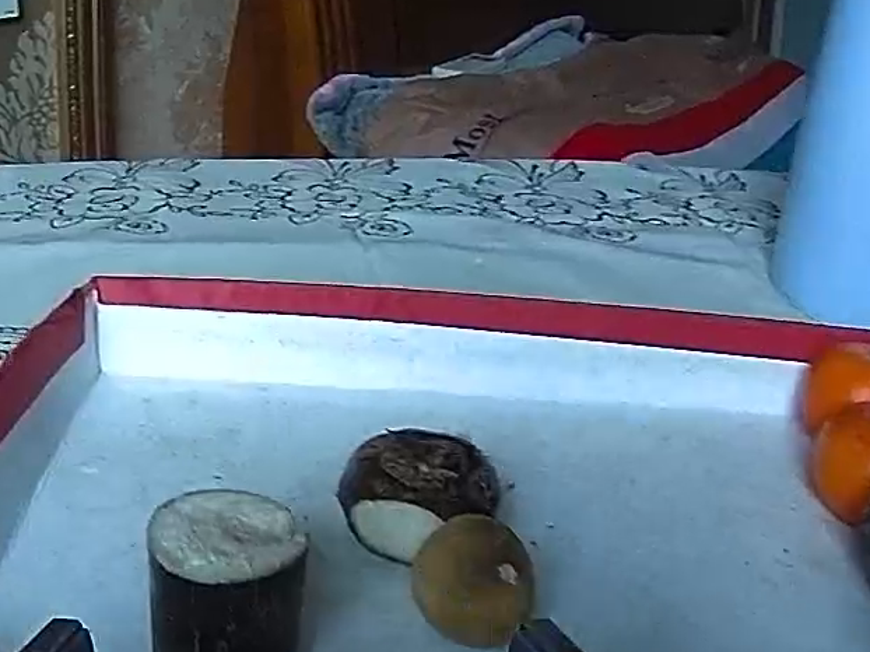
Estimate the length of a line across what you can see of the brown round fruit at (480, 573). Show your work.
Actual size ≈ 2.8 cm
Endpoints: (434, 626), (515, 535)
Size in pixels = √((515 − 434)² + (626 − 535)²) = 122 px
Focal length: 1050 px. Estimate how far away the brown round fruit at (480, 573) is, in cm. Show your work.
Depth = focal length × actual size / size in pixels = 1050 × 2.8 / 122 = 24.1 cm
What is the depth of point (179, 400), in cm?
34.0
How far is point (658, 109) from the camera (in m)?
1.353
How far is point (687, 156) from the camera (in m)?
1.266
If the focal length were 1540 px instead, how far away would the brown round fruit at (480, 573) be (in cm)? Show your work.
Depth = focal length × actual size / size in pixels = 1540 × 2.8 / 122 = 35.3 cm
